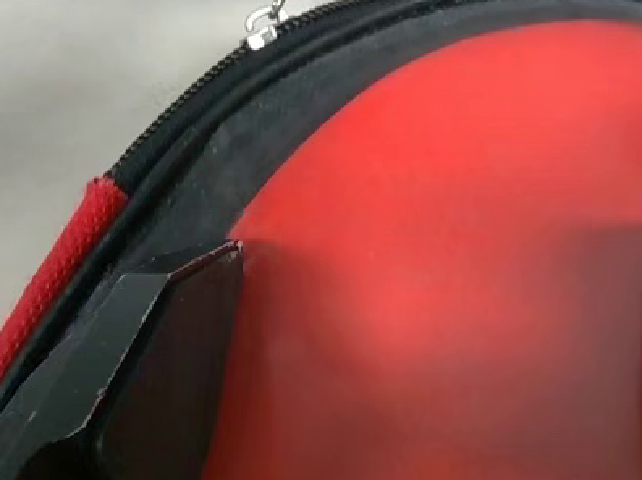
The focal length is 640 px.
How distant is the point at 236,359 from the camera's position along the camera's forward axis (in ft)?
0.318

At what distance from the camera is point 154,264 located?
86 mm

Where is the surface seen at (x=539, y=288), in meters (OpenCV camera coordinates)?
(0.034, 0.008, 0.097)

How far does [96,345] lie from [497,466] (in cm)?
5.5

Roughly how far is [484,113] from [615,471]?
59 mm

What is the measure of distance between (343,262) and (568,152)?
0.140 feet

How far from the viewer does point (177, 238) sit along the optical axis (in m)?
0.103

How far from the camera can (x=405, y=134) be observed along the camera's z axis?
0.352 feet

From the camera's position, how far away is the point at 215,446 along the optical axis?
3.63 inches

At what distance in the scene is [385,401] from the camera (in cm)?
9.3

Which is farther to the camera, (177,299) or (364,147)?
(364,147)

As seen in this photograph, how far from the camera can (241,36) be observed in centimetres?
14.2

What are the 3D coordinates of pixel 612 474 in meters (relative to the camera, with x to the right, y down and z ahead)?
(0.040, 0.032, 0.087)

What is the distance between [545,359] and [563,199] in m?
0.027

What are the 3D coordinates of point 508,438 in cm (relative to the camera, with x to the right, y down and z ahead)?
(2.6, 2.8, 9.0)

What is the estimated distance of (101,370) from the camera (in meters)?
0.065

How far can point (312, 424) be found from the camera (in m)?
0.093

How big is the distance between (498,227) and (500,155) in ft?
0.042
